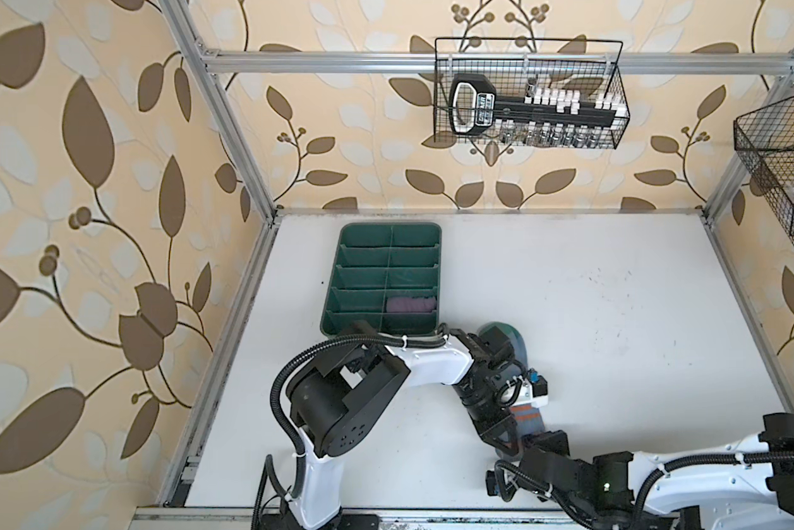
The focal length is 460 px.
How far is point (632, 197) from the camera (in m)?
1.235
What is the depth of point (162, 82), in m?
0.853
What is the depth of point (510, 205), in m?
1.255
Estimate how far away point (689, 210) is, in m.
1.250
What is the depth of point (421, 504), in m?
0.792
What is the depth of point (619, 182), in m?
1.190
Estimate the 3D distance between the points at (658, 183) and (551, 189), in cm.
27.1
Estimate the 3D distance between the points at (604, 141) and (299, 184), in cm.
76.0
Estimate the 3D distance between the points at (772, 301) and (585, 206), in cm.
48.2
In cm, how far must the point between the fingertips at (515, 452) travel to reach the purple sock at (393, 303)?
37.7
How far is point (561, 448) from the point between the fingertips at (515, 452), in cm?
11.0
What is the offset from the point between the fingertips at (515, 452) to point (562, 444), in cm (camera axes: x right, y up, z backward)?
6.8, 4.4, 7.6
